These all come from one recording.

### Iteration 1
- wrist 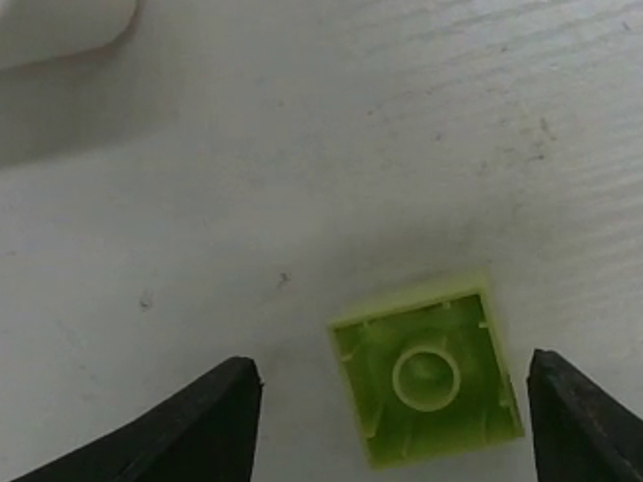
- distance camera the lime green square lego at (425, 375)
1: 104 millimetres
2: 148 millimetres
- 2

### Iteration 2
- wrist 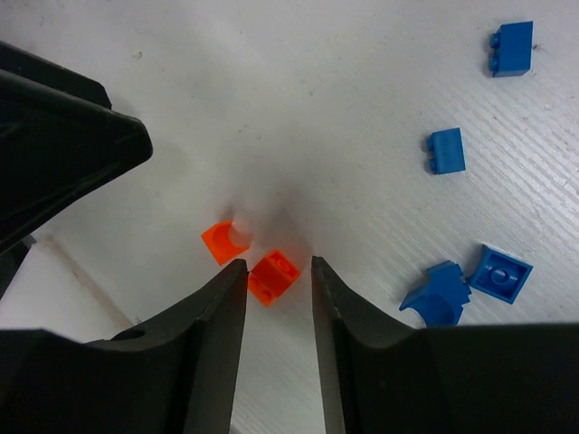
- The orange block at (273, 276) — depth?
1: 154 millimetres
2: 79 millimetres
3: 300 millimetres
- 1
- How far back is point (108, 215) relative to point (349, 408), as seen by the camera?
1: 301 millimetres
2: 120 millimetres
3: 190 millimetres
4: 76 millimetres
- 2
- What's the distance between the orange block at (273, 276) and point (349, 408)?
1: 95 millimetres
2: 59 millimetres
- 1

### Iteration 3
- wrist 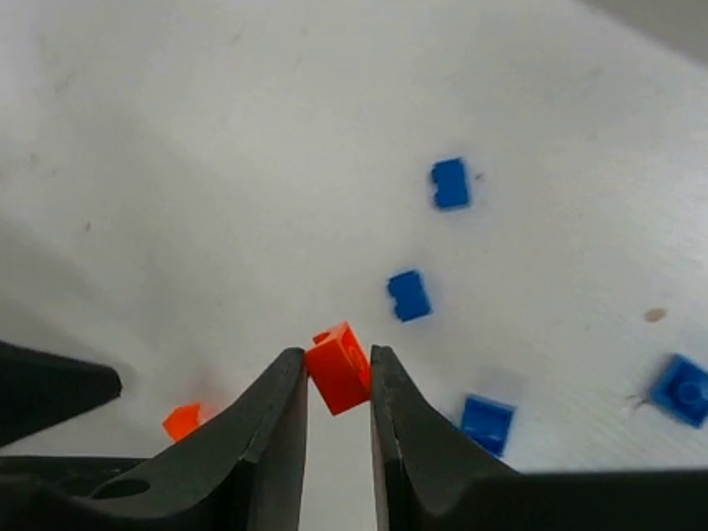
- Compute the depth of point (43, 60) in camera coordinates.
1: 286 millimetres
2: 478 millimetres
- 1
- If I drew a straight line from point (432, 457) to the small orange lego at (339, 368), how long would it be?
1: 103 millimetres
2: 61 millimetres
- 2
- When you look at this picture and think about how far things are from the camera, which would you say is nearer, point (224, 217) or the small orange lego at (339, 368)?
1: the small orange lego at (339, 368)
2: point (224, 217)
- 1
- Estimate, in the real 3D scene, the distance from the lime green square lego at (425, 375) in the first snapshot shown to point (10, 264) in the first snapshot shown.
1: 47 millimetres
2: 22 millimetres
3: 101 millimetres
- 3
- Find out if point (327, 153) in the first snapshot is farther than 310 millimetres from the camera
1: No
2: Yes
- 1

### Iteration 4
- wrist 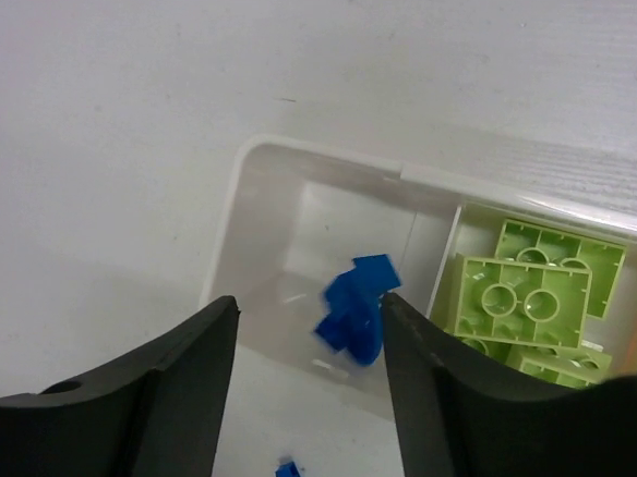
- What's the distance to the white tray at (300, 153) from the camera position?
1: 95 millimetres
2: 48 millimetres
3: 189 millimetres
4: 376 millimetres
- 3
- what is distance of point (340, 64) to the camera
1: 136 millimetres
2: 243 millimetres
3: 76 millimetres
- 2
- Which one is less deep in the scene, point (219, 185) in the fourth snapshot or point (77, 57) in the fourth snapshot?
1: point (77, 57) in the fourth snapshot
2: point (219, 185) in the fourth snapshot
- 2

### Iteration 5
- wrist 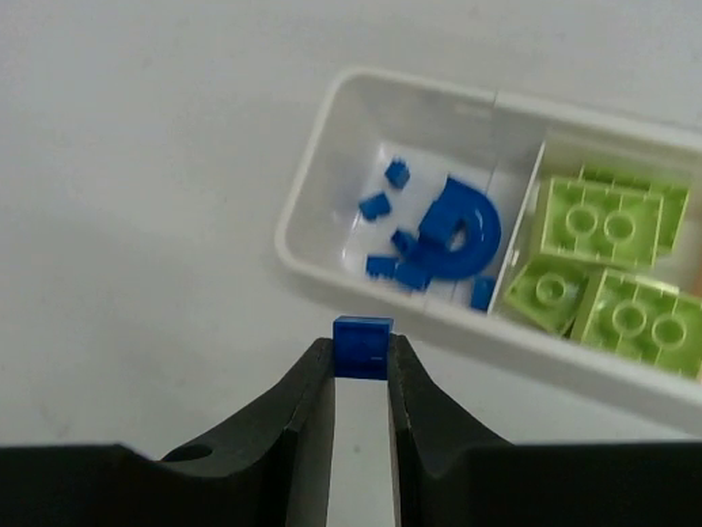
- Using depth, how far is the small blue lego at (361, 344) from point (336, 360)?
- 8 millimetres.
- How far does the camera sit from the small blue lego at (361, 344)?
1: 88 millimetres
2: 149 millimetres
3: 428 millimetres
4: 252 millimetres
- 2
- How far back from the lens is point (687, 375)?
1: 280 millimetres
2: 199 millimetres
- 2
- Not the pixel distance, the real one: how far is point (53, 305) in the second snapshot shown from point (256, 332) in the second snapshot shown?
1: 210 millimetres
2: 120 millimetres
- 2
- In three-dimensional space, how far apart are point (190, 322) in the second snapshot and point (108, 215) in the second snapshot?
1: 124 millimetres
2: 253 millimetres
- 1

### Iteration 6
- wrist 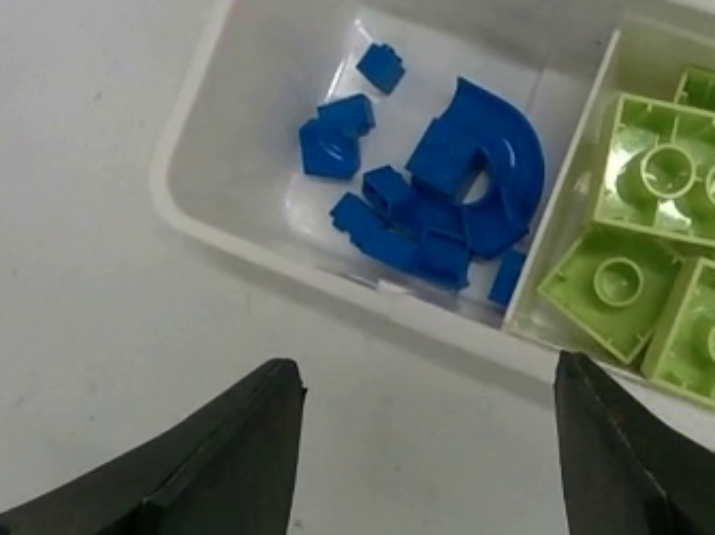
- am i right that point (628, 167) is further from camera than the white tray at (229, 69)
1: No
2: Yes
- 1
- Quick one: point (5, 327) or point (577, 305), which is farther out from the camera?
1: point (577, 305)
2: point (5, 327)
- 2
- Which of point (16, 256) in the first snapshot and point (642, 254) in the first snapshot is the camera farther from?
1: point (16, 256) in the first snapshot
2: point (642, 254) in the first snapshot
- 1
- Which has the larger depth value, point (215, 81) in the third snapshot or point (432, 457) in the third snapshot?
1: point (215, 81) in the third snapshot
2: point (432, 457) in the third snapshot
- 1
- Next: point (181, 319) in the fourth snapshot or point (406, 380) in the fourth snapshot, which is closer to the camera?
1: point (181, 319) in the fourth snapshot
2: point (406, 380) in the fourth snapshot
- 2
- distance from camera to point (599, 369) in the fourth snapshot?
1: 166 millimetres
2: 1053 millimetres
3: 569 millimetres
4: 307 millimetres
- 1
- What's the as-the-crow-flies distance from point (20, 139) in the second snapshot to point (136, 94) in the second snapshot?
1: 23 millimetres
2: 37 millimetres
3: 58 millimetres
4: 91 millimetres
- 4
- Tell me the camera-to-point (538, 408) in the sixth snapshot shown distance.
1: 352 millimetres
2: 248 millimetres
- 2
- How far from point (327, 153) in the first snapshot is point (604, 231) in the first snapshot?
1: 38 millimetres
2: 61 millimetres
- 2
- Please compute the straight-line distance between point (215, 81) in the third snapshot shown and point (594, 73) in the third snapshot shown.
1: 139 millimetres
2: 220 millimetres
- 1
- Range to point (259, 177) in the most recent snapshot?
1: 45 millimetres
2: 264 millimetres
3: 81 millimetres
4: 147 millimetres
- 2
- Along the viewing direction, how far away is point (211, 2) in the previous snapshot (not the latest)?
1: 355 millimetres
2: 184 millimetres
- 1
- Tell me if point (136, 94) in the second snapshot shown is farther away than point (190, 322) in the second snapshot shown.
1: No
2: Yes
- 2
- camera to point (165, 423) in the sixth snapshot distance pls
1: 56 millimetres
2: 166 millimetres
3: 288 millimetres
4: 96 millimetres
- 3
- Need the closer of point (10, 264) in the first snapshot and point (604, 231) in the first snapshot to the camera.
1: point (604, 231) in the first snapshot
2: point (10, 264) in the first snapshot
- 1
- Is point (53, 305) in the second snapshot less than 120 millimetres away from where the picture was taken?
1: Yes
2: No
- 2
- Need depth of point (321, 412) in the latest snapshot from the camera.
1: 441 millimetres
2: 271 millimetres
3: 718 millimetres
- 2
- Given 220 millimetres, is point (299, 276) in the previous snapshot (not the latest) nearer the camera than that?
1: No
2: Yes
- 1
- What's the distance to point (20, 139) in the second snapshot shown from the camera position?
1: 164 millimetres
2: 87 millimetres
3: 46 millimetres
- 2
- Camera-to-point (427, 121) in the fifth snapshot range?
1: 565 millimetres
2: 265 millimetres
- 2
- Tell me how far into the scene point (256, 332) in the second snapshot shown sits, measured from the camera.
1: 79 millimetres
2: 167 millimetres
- 2
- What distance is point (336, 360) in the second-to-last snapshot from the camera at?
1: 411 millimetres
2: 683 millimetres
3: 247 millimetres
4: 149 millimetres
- 4
